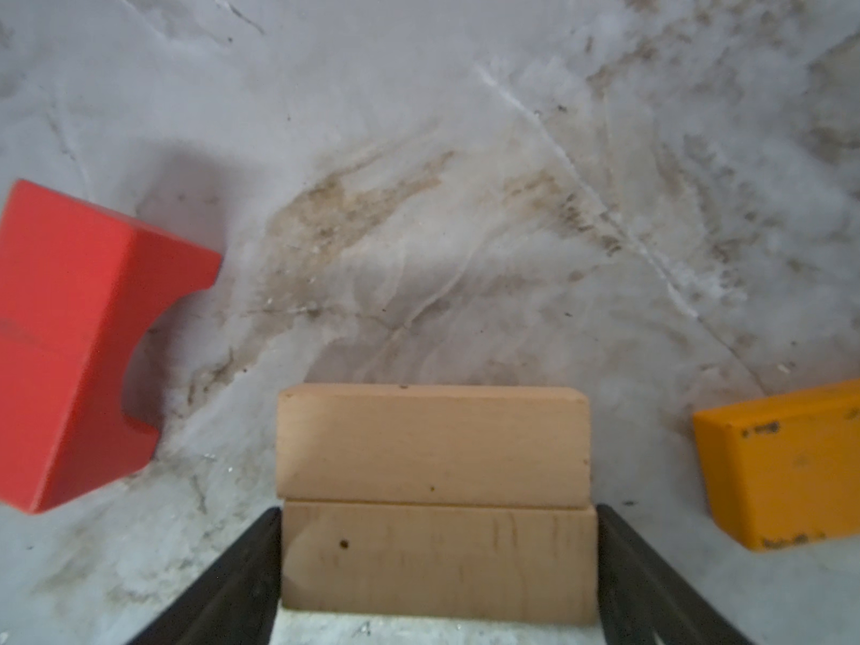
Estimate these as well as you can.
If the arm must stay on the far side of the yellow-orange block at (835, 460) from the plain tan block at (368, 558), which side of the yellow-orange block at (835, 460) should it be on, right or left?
Right.
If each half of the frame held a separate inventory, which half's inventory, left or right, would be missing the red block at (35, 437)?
Right.
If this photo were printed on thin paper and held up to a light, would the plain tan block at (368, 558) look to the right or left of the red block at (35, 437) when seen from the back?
Left.
